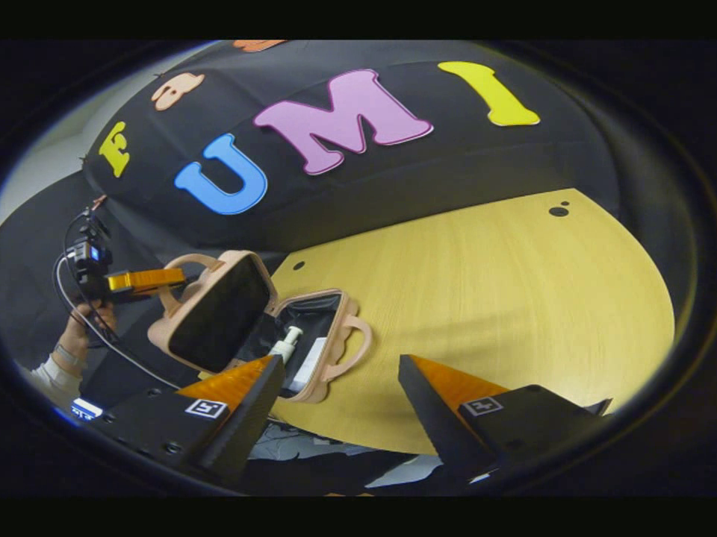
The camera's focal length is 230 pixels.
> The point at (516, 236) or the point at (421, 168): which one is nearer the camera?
The point at (516, 236).
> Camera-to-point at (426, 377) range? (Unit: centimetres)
10.9 cm.
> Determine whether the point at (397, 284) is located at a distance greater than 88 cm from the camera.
No.
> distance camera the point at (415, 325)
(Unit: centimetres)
39.7 cm.
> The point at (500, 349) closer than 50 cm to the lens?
Yes.
